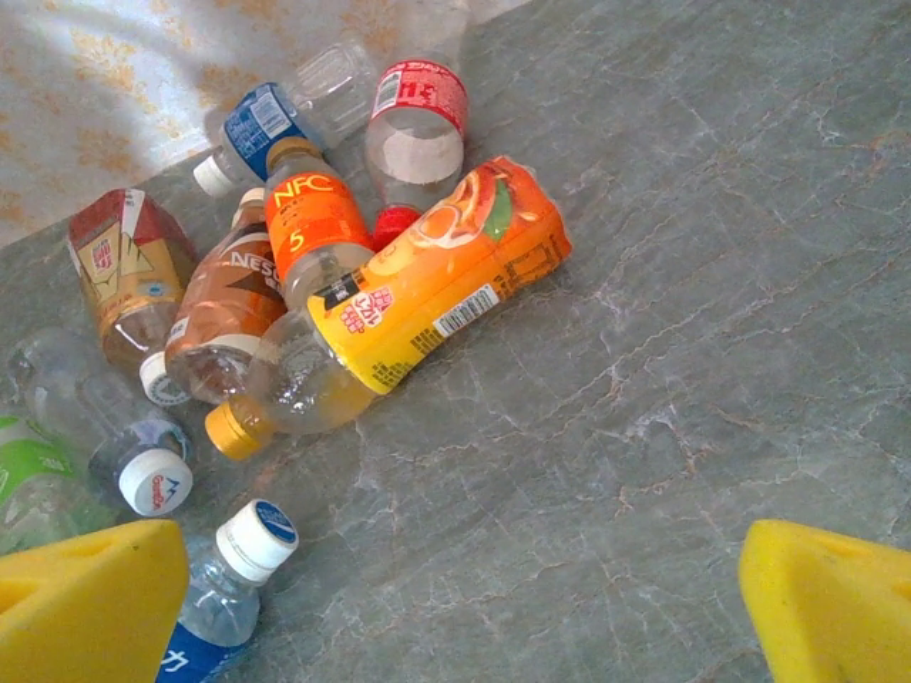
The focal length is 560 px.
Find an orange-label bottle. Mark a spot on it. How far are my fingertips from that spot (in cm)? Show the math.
Where the fingertips would meet: at (463, 546), depth ≈ 9.3 cm
Orange-label bottle: at (494, 235), depth ≈ 25.7 cm
Ahead = object depth - fingertip depth = 25.7 - 9.3 = 16.4 cm
Right of the fingertips ≈ 1.5 cm
Down from the fingertips ≈ -8.2 cm
Distance = sqrt(ahead^2 + right^2 + down^2) = sqrt(16.4^2 + 1.5^2 + (-8.2)^2) = 18.4 cm
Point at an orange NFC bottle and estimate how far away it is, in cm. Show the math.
Position in the image: (318, 228)
Edges: (268, 228), (356, 206)
Size in the image = sqrt((356 - 268)^2 + (228 - 206)^2) = 91 px
Actual size ≈ 5.3 cm
Depth = focal length * actual size / size in the image = 560 * 5.3 / 91 = 32.6 cm
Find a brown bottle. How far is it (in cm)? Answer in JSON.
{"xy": [232, 302], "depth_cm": 30.3}
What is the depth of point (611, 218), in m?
0.308
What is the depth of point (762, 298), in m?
0.254
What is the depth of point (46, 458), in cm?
30.2
